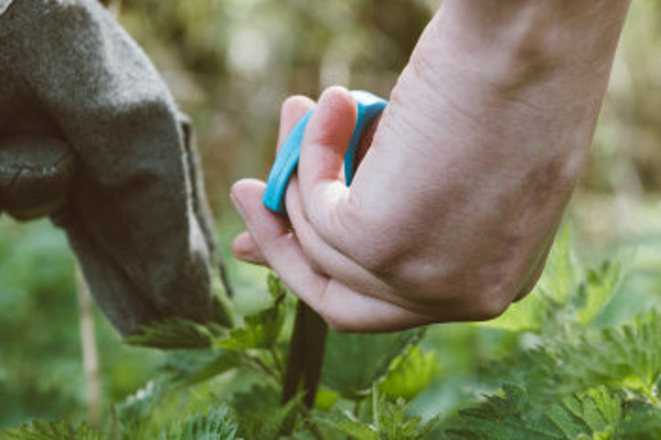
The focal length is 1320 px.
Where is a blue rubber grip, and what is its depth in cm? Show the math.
Pixel: (296, 143)
Edges: (264, 192), (383, 100)
Size in pixels = sqrt((383 - 264)^2 + (192 - 100)^2) = 150 px
Real size: about 4.7 cm
Distance from the camera = focal length * real size / size in pixels = 1320 * 4.7 / 150 = 41.4 cm
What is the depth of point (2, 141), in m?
0.459
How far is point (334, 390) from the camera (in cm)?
49.4
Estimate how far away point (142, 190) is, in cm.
48.2
